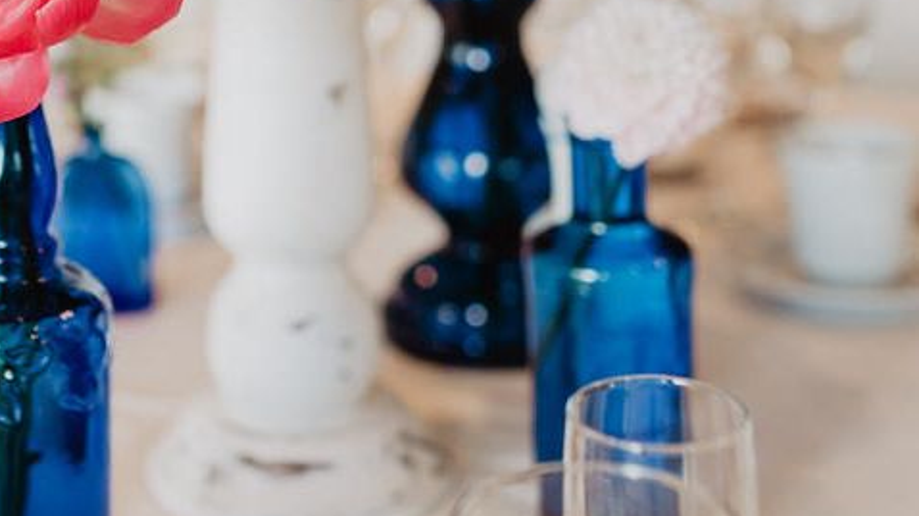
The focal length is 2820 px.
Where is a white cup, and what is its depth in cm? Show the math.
Pixel: (850, 199)
Edge pixels: (841, 120), (860, 283)
Span in pixels = √((860 − 841)² + (283 − 120)²) = 164 px
Actual span ≈ 7.8 cm
Depth = focal length × actual span ÷ span in pixels = 2820 × 7.8 ÷ 164 = 134.1 cm
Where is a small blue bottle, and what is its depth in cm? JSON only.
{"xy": [12, 382], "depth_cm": 99.9}
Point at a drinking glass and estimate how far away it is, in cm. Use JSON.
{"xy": [670, 449], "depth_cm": 90.9}
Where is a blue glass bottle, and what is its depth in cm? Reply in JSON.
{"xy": [477, 91], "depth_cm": 129.6}
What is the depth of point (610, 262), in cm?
109.4
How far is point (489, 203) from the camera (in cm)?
129.3
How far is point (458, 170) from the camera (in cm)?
129.3
